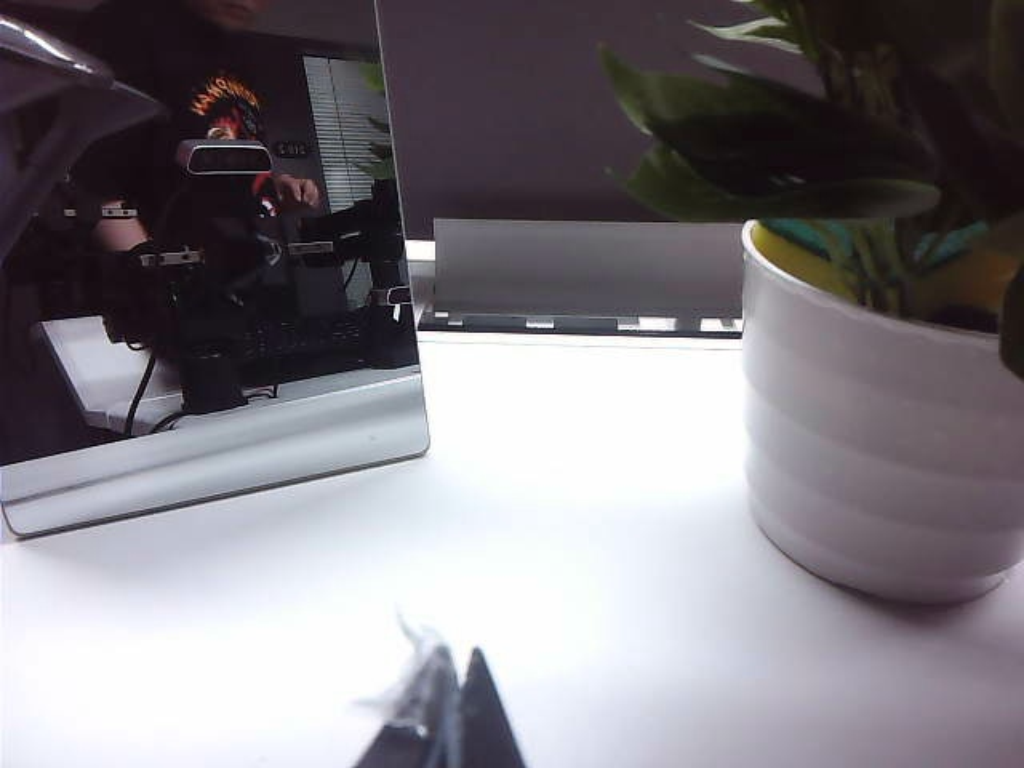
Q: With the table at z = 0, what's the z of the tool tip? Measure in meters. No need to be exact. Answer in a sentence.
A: To bring its tips level with the table, the hand must descend 0.15 metres.
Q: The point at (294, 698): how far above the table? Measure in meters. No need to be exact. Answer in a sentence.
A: Measured up from the table, the point at (294, 698) is at 0.00 metres.
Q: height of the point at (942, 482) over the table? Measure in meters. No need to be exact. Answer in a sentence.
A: Measured up from the table, the point at (942, 482) is at 0.07 metres.
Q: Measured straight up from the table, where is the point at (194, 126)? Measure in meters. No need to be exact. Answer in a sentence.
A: The point at (194, 126) is 0.18 metres above the table.
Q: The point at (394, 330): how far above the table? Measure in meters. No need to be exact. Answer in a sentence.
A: The point at (394, 330) is 0.07 metres above the table.
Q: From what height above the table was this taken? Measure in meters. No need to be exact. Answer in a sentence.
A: The lens's height over the table is 0.23 metres.
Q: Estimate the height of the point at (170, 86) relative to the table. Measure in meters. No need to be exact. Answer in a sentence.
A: The point at (170, 86) is 0.19 metres above the table.
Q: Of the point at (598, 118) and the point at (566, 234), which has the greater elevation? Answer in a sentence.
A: Of the point at (598, 118) and the point at (566, 234), the point at (598, 118) is higher.
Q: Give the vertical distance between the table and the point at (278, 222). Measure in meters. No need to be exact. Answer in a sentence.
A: Relative to the table, the height of the point at (278, 222) is 0.13 metres.
